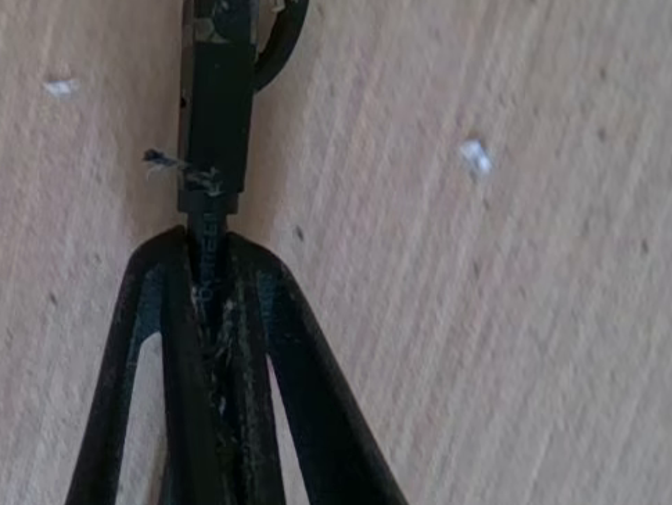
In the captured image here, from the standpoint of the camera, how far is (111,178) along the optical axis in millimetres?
118

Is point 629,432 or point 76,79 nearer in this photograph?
point 76,79

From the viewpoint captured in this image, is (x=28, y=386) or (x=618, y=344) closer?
(x=28, y=386)

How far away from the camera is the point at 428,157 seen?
12.9 cm

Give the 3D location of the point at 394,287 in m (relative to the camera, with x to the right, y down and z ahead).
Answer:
(0.008, 0.005, 0.132)

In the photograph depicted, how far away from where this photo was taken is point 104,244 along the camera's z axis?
4.71 inches

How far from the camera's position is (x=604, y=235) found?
138mm

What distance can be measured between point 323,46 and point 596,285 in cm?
5.3

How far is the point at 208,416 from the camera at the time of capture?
0.095 meters

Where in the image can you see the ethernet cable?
(219, 29)

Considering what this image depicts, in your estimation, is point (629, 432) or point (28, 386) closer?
point (28, 386)

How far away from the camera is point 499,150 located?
0.132 m

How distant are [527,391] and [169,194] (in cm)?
6.1

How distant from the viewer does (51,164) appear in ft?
0.379

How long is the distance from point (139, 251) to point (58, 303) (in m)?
0.014

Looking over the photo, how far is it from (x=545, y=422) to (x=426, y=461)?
0.061 ft

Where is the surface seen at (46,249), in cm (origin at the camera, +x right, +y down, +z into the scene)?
(-3.9, -0.1, 11.7)

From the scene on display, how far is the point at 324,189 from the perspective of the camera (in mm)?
126
